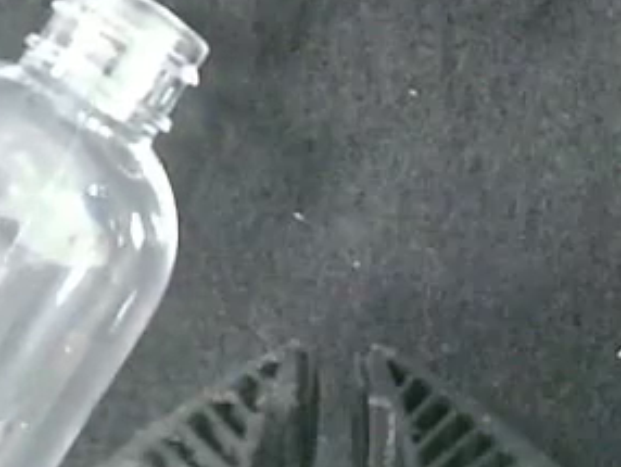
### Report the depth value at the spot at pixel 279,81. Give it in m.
0.144 m

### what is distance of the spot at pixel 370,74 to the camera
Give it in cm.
14.2 cm

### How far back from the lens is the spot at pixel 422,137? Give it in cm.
14.0 cm

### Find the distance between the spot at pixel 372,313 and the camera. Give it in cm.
14.1 cm

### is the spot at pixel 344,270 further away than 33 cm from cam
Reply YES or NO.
NO

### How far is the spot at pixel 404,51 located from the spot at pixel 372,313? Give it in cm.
3.8 cm

